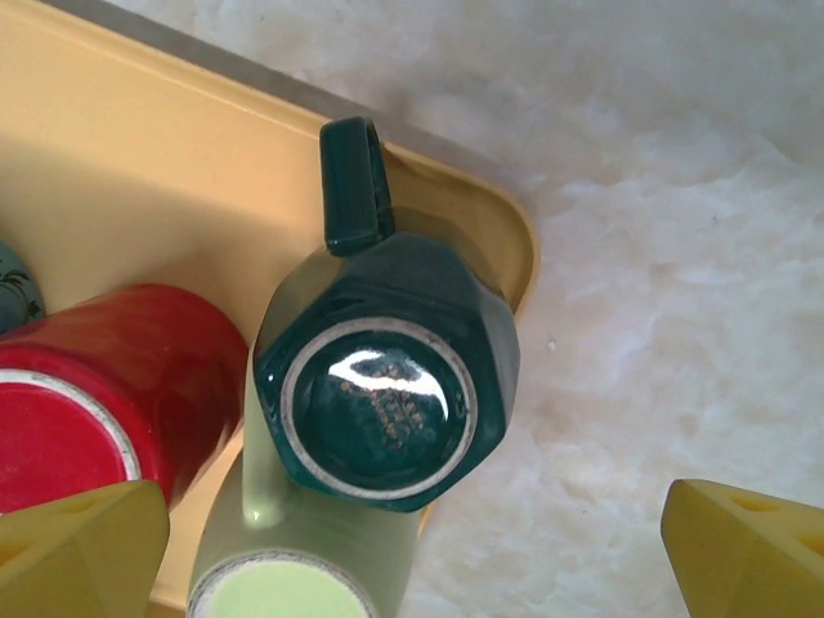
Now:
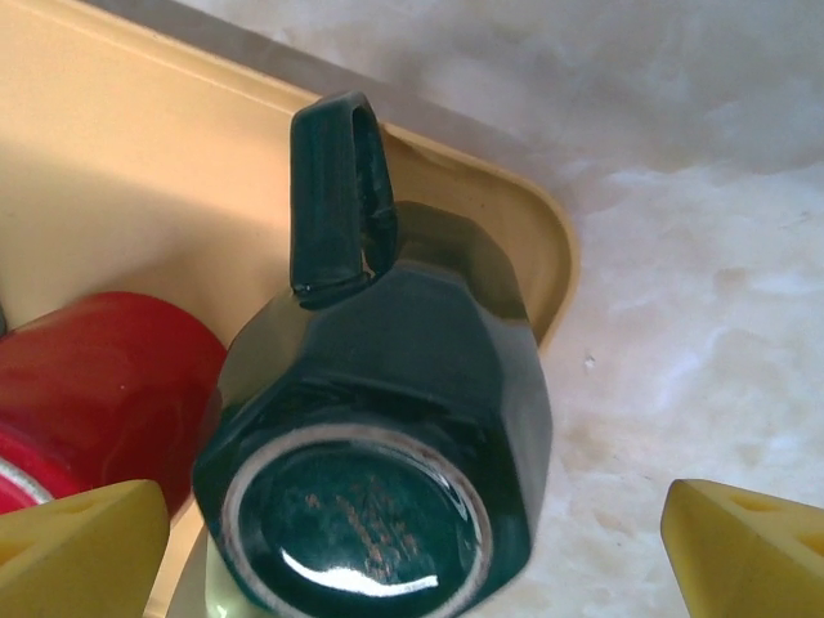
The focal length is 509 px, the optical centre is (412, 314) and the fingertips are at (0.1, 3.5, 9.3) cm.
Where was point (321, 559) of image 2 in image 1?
[350, 437]
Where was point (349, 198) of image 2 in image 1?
[367, 185]
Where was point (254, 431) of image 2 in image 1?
[307, 328]
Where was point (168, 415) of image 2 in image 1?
[200, 381]
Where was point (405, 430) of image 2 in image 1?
[417, 321]
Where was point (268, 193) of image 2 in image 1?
[284, 202]
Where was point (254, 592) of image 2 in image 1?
[300, 460]
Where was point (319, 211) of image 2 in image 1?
[344, 194]
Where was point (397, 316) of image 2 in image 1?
[404, 257]
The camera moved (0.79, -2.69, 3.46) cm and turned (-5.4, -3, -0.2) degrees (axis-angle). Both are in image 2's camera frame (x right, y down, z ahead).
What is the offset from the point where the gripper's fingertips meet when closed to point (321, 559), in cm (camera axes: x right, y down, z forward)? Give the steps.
Match in image 1: (350, 437)
Lens distortion: small
Without the rotation = (350, 437) rotated by (5.4, 3, 0.2) degrees = (377, 387)
Disparity in y = 387 - 559 = -172 px
Pixels from centre = 387 - 314 = 73 px
Depth = (focal length · move down - pixels from centre · move ahead) / disparity = (509 · (-2.69) - 73 · 3.46) / (-172) = (-1369.21 - 252.58) / (-172) = -1621.79 / (-172) = 9.4 cm
Right of the camera = (x - centre x) · depth / focal length = (321 - 412) · 9.4 / 509 = -1.7 cm
Down from the camera = (y - centre y) · depth / focal length = (559 - 314) · 9.4 / 509 = 4.5 cm
Offset = (right, down, depth) - fingertips = (-1.7, 4.5, 9.4) - (0.1, 3.5, 9.3) = (-1.8, 1.0, 0.1) cm
Is that point where the fingertips would close? yes
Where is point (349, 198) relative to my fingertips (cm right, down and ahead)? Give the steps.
Match in image 1: (367, 185)
Lens distortion: small
Without the rotation = (367, 185) rotated by (5.4, 3, 0.2) degrees = (393, 133)
Disparity in y = 133 - 198 = -65 px
Pixels from centre = 133 - 314 = -181 px
Depth = (focal length · move down - pixels from centre · move ahead) / disparity = (509 · (-2.69) - (-181) · 3.46) / (-65) = (-1369.21 - (-626.26)) / (-65) = -742.95 / (-65) = 11.4 cm
Right of the camera = (x - centre x) · depth / focal length = (349 - 412) · 11.4 / 509 = -1.4 cm
Down from the camera = (y - centre y) · depth / focal length = (198 - 314) · 11.4 / 509 = -2.6 cm
Offset = (right, down, depth) - fingertips = (-1.4, -2.6, 11.4) - (0.1, 3.5, 9.3) = (-1.5, -6.1, 2.1) cm
Is that point where the fingertips would close? no
